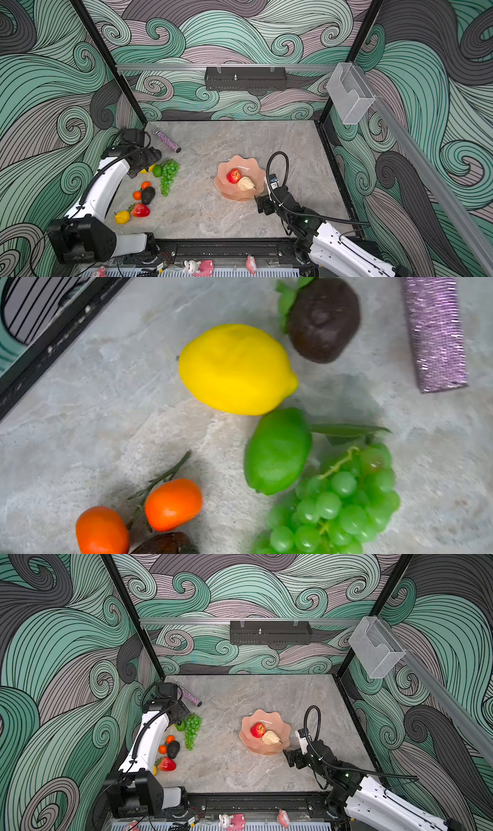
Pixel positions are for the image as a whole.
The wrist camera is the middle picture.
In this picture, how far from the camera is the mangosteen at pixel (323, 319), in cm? 22.6 centimetres
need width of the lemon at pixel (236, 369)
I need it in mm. 68 millimetres
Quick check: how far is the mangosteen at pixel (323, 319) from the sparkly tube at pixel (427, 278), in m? 0.105 metres
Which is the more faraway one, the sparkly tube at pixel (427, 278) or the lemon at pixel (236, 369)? the sparkly tube
